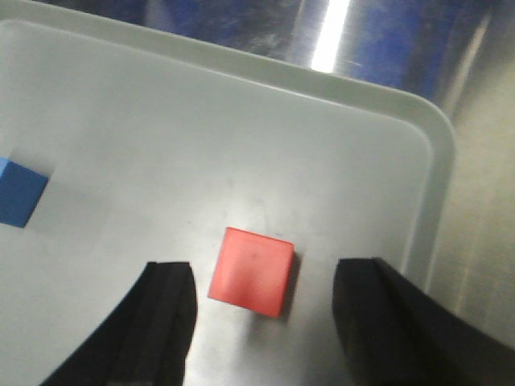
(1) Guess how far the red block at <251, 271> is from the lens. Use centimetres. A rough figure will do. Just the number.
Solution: 19
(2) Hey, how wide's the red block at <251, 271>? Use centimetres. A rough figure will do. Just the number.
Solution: 4
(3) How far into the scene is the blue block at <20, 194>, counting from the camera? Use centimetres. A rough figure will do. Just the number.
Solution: 24
